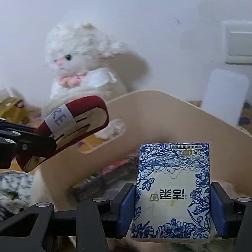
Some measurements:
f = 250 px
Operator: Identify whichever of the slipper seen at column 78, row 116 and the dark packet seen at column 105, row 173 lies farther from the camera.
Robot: dark packet
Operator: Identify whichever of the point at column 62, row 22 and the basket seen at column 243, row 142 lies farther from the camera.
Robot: point at column 62, row 22
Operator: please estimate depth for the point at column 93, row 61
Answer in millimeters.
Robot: 453
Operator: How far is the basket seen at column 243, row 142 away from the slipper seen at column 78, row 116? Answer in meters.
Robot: 0.179
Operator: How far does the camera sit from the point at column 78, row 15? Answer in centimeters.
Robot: 49.9
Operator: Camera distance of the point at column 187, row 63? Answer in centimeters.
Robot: 51.2
